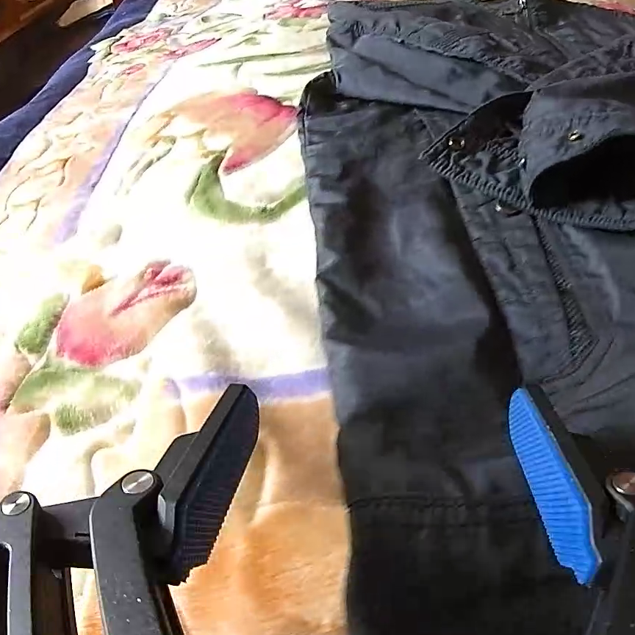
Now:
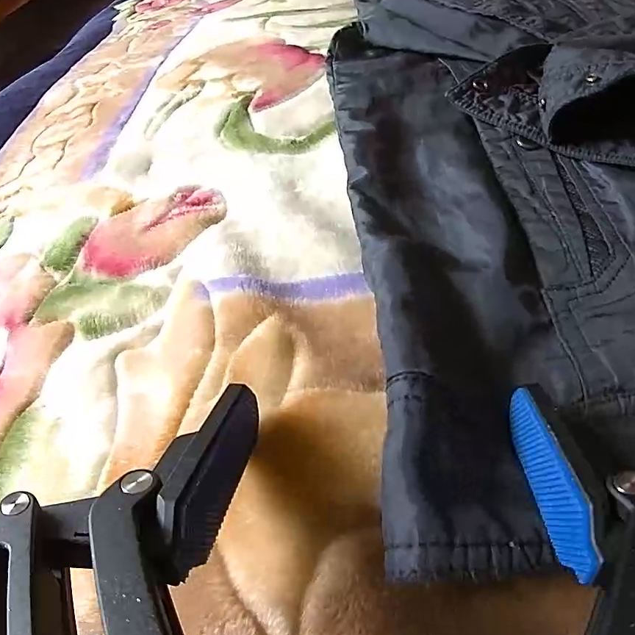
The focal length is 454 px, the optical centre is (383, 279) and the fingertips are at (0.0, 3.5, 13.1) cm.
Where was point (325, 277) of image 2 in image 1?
[295, 373]
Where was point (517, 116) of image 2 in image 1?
[496, 177]
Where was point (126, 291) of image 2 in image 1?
[98, 382]
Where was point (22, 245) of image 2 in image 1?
out of view
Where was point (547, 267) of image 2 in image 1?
[527, 357]
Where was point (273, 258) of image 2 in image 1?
[243, 350]
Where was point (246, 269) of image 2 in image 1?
[216, 365]
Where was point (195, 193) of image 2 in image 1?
[165, 270]
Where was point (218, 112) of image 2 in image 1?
[188, 174]
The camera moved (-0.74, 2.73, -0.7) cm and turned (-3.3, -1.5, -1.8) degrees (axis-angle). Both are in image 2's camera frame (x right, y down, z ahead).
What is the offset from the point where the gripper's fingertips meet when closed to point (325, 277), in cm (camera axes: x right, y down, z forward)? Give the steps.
In image 1: (295, 373)
Lens distortion: small
Corrected for the turn = (295, 373) rotated by (3.3, 1.5, 1.8) degrees = (306, 343)
Disparity in y = 343 - 277 = 66 px
Pixels from centre = 343 - 279 = 64 px
Depth = (focal length * move down - pixels from centre * move ahead) / disparity = (454 * 2.73 - 64 * (-0.7)) / 66 = (1239.42 - (-44.8)) / 66 = 1284.22 / 66 = 19.5 cm
Right of the camera = (x - centre x) * depth / focal length = (325 - 383) * 19.5 / 454 = -2.5 cm
Down from the camera = (y - centre y) * depth / focal length = (277 - 279) * 19.5 / 454 = -0.1 cm
From the fingertips = (right, down, depth) - fingertips = (-2.5, -0.1, 19.5) - (0.0, 3.5, 13.1) = (-2.5, -3.6, 6.4) cm
Would closing now pinch that exact spot? no
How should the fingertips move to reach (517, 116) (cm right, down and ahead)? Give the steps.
In image 1: (496, 177)
Lens distortion: too large to triangulate
Depth ≈ 25.4 cm
Right of the camera ≈ 8.1 cm
Down from the camera ≈ -9.9 cm
From the fingertips = (right, down, depth) - fingertips = (8.1, -9.9, 25.4) - (0.0, 3.5, 13.1) = (8.1, -13.4, 12.3) cm
Would closing now pinch that exact spot? no
